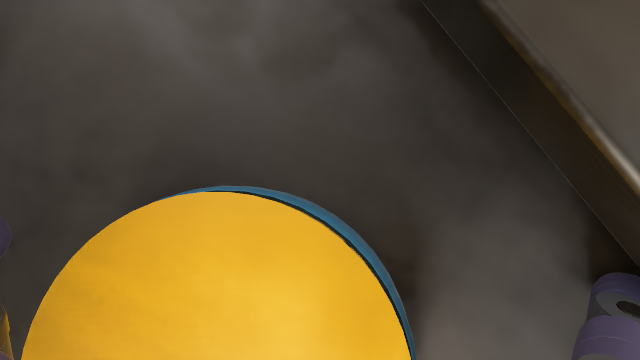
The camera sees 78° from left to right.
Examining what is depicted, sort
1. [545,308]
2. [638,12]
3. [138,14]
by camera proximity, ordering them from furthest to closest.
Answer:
[138,14], [545,308], [638,12]

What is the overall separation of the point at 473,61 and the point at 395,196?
5.0 centimetres

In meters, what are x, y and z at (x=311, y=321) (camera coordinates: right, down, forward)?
(-0.002, 0.036, 0.102)

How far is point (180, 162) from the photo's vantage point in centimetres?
14.6

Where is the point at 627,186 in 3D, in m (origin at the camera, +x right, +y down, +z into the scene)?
(0.075, 0.002, 0.098)

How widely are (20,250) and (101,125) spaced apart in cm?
5.5

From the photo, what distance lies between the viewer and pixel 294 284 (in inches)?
4.07

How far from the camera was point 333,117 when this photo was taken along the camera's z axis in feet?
0.47

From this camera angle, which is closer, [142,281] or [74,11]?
[142,281]

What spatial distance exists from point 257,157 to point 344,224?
0.04m

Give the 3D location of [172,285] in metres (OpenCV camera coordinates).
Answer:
(-0.039, 0.028, 0.105)

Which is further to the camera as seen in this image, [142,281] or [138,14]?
[138,14]

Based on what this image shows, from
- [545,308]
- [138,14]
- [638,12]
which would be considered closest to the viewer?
[638,12]

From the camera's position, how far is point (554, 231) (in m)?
0.13

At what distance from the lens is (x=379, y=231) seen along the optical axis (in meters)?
0.14

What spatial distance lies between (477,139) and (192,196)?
97mm

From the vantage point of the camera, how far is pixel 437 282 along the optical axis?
0.444 ft

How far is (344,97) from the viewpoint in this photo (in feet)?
0.47

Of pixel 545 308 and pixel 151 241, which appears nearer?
pixel 151 241

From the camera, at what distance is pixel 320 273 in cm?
10.4

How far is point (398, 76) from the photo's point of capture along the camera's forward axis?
0.14m

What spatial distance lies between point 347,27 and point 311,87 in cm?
2.6

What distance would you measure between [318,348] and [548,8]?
10.3 cm
